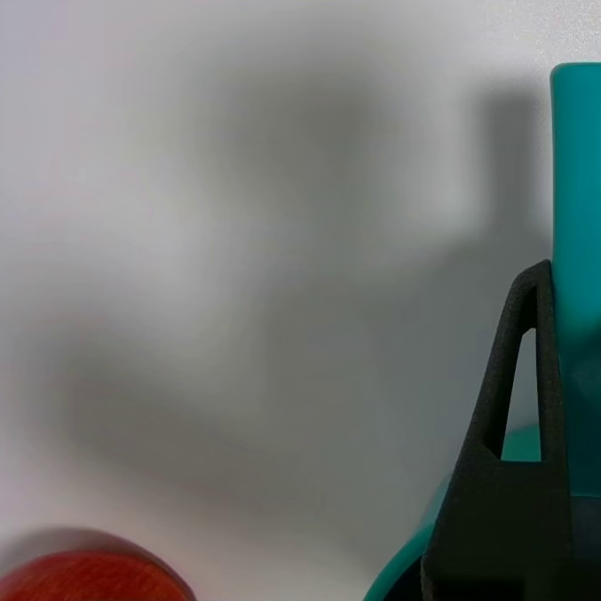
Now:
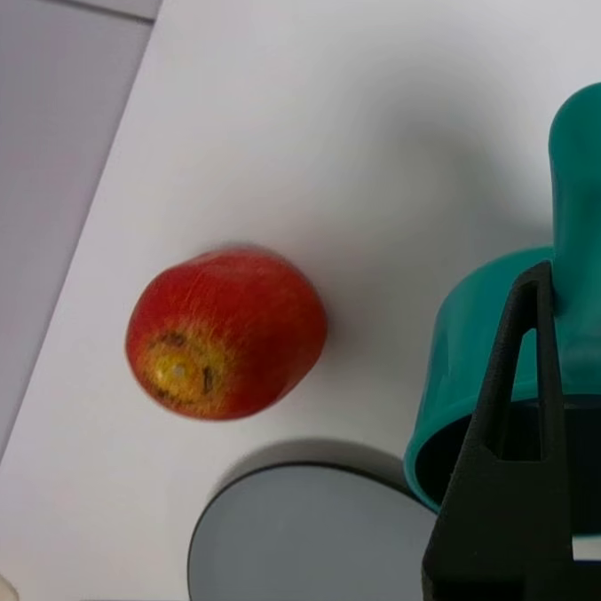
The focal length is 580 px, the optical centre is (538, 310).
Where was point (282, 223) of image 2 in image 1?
[91, 489]
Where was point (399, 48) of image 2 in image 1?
[163, 258]
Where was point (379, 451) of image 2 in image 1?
out of view
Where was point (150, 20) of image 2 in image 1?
out of view
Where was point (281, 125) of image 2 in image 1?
[45, 376]
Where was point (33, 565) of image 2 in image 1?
out of view
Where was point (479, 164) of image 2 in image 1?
[315, 380]
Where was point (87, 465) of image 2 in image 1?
out of view
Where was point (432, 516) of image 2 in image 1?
out of view
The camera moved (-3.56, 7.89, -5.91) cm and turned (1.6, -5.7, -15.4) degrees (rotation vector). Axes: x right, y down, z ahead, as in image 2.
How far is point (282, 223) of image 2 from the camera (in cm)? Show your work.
Same point in image 1: (91, 489)
Lens distortion: small
With the camera's turn undone = (91, 489) rotated by (-1.6, 5.7, 15.4) degrees = (143, 383)
Shift in y = 383 - 223 = 160 px
Pixels from centre = 383 - 310 = 73 px
Depth = (focal length × move down - pixels from centre × move ahead) / shift = (580 × 7.89 - 73 × (-5.91)) / 160 = (4576.2 - (-431.43)) / 160 = 5007.63 / 160 = 31.3 cm
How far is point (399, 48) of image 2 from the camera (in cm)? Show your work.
Same point in image 1: (163, 258)
Lens distortion: small
With the camera's turn undone = (163, 258) rotated by (-1.6, 5.7, 15.4) degrees = (264, 192)
Shift in y = 192 - 48 = 144 px
Pixels from centre = 192 - 310 = -118 px
Depth = (focal length × move down - pixels from centre × move ahead) / shift = (580 × 7.89 - (-118) × (-5.91)) / 144 = (4576.2 - 697.38) / 144 = 3878.82 / 144 = 26.9 cm
